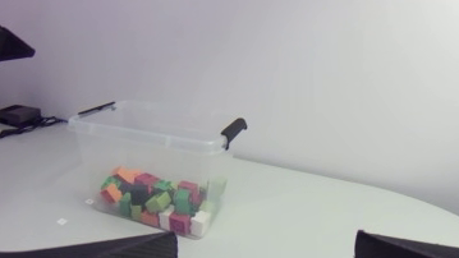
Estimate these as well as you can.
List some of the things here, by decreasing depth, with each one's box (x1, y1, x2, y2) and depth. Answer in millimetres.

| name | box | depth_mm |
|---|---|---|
| colored block | [207, 178, 226, 202] | 460 |
| colored block | [141, 211, 160, 227] | 460 |
| colored block | [119, 193, 132, 217] | 456 |
| colored block | [101, 184, 123, 204] | 451 |
| colored block | [169, 212, 191, 235] | 449 |
| colored block | [191, 211, 212, 238] | 443 |
| colored block | [129, 184, 150, 206] | 438 |
| colored block | [146, 192, 171, 212] | 436 |
| colored block | [174, 189, 192, 215] | 425 |
| clear plastic bin | [69, 101, 247, 238] | 407 |

